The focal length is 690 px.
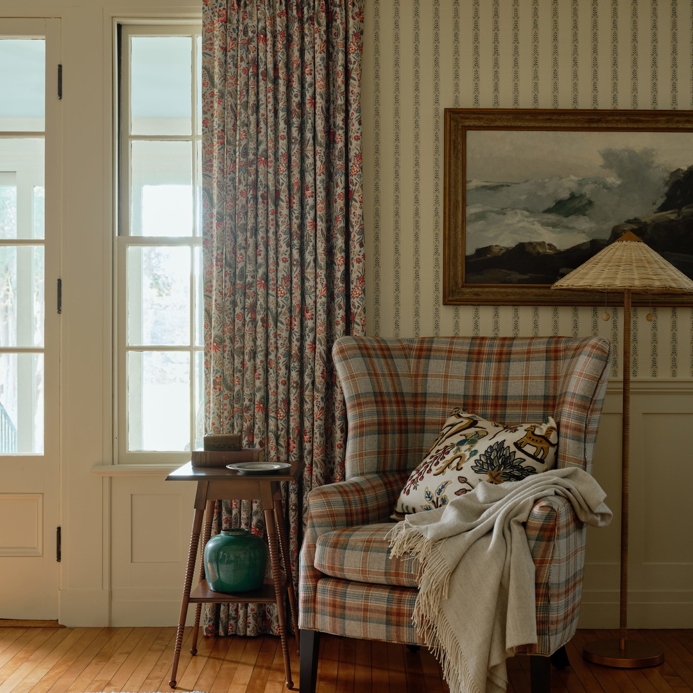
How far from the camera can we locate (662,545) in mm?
2842

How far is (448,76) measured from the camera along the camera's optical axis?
2.87 metres

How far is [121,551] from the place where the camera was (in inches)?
111

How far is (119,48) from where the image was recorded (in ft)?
9.53

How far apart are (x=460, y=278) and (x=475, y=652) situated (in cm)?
151

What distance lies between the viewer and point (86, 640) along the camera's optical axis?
8.64ft

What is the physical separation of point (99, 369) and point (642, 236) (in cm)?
229

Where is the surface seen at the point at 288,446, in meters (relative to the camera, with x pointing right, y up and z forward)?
(-0.23, -0.39, 2.71)

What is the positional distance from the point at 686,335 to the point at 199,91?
2.27 meters

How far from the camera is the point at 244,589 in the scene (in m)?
2.33

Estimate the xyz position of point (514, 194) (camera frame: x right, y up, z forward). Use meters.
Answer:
(0.69, 0.63, 2.86)

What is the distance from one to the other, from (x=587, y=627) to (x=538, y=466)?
3.35ft

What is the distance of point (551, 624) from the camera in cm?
185

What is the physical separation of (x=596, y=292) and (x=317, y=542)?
158cm

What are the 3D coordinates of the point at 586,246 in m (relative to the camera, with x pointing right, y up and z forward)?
(0.99, 0.41, 2.86)

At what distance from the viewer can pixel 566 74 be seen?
286cm

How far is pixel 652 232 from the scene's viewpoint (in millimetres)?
2854

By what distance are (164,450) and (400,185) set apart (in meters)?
1.48
